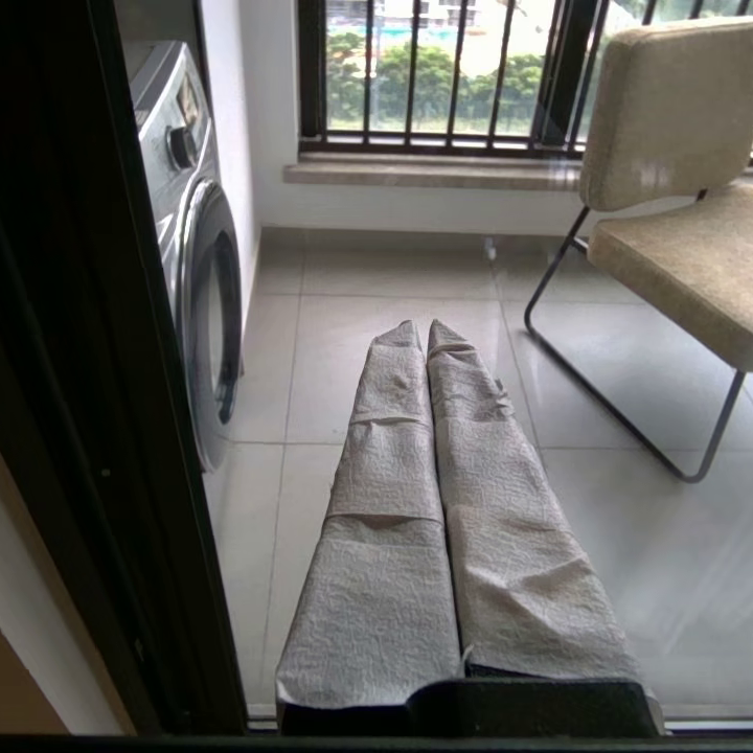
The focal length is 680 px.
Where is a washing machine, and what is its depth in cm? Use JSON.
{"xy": [176, 127], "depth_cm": 93.6}
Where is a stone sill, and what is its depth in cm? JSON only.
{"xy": [496, 174], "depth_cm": 197.8}
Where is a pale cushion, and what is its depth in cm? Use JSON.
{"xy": [686, 69], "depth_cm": 146.6}
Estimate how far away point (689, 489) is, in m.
1.49
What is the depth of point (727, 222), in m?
1.60
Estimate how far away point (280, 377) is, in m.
1.69
